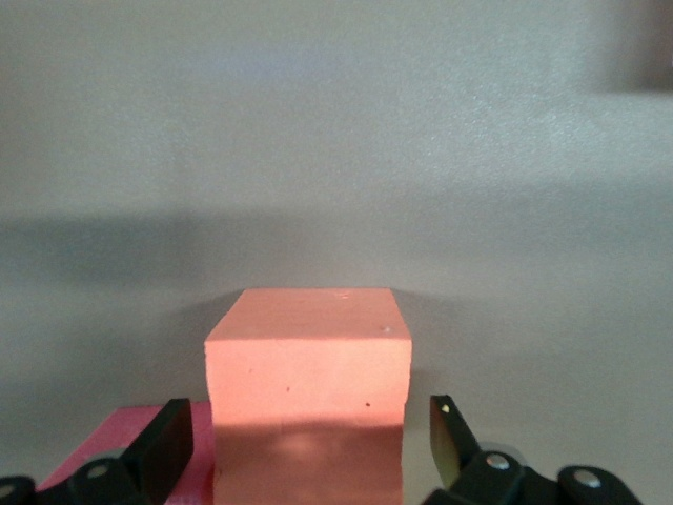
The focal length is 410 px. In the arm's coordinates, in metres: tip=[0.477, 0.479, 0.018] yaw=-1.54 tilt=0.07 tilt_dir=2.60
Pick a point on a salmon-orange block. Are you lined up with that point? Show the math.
Salmon-orange block: pixel (307, 410)
Spot straight below the gripper: (312, 402)
Gap right in the picture ≈ 0.003 m
Gap up in the picture ≈ 0.020 m
Picture right, in the arm's axes = (cos(yaw), sin(yaw)) = (cos(-1.54), sin(-1.54)) = (0.031, -1.000)
Picture up, in the arm's axes = (-sin(yaw), cos(yaw)) = (1.000, 0.031)
Move = gap right · picture right + gap up · picture up = 0.003 · (0.031, -1.000) + 0.020 · (1.000, 0.031) = (0.020, -0.002) m
Goal = tip + move = (0.477, 0.479) + (0.020, -0.002) = (0.497, 0.477) m
Length of the move = √(0.020² + (-0.002)²) = 0.02010 m
Lined up (within 0.02 m)? 0.02010 ≥ 0.02, so no
